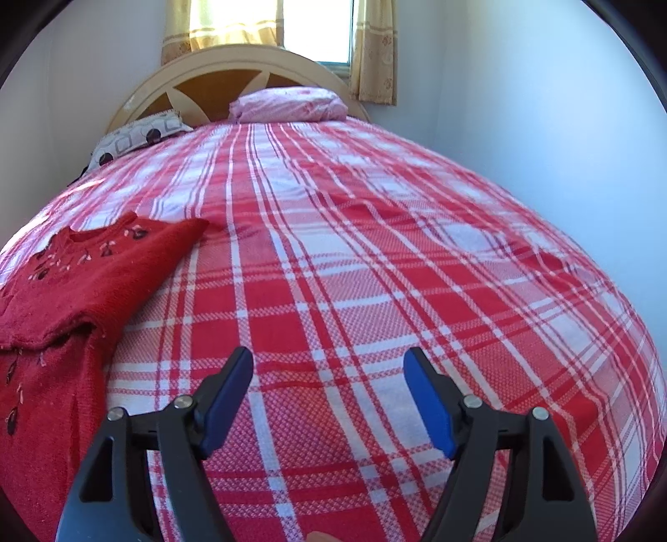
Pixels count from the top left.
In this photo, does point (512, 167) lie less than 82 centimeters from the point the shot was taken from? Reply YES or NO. NO
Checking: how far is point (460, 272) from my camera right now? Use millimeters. 205 millimeters
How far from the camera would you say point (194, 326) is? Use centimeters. 15.3 centimeters
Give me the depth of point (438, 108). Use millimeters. 1492 millimeters
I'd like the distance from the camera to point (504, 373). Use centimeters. 12.1 centimeters
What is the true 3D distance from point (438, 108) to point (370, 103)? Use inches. 23.4 inches
